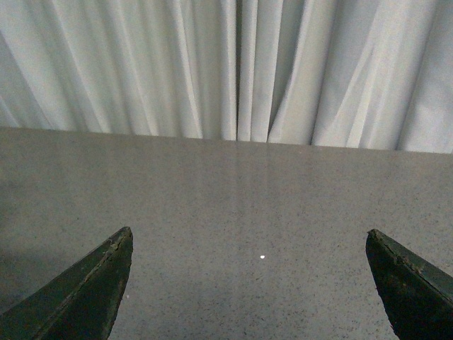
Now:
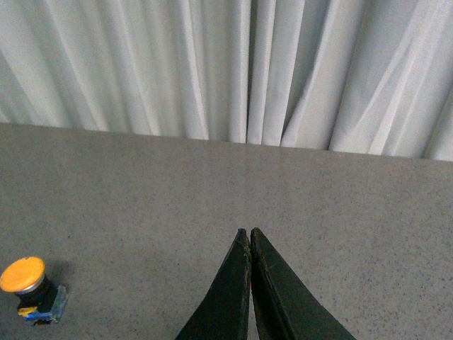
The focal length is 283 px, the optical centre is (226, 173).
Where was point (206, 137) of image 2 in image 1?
[200, 136]
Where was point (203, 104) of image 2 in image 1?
[197, 105]
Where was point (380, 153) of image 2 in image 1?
[357, 146]
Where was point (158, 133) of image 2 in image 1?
[157, 134]
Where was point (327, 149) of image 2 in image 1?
[309, 144]
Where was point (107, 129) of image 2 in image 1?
[110, 131]
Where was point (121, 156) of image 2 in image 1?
[123, 154]
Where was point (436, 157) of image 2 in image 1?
[406, 148]
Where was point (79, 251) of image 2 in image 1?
[88, 231]
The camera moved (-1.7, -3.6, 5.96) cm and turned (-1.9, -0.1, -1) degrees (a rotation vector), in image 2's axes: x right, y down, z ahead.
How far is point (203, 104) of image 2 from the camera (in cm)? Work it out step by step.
In image 1: (197, 105)
Lens distortion: small
With the camera's turn undone = (197, 105) rotated by (1.9, 0.1, 1) degrees = (199, 95)
Disparity in y = 95 − 104 = -9 px, too small to triangulate
Depth ≈ 60.6 cm
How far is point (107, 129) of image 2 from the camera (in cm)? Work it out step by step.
In image 1: (110, 131)
Lens distortion: small
With the camera's turn undone = (110, 131) rotated by (1.9, 0.1, 1) degrees = (111, 119)
Disparity in y = 119 − 129 = -10 px
Pixels from centre = 119 − 173 = -54 px
Depth = (focal length × move down − pixels from centre × move ahead) ÷ disparity = (283 × (-3.6) − (-54) × 5.96) ÷ (-10) = (-1018.8 − (-321.84)) ÷ (-10) = -696.96 ÷ (-10) = 69.7 cm
